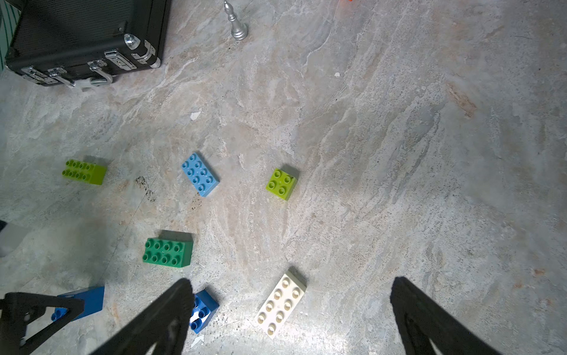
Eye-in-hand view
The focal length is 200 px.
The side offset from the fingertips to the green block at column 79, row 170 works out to 367 mm to the left.
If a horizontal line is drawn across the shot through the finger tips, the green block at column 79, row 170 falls above it.
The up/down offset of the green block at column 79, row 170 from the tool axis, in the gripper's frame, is 61 mm down.
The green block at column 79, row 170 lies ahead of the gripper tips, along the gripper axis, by 247 mm.
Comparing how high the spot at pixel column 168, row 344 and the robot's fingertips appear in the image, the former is lower.
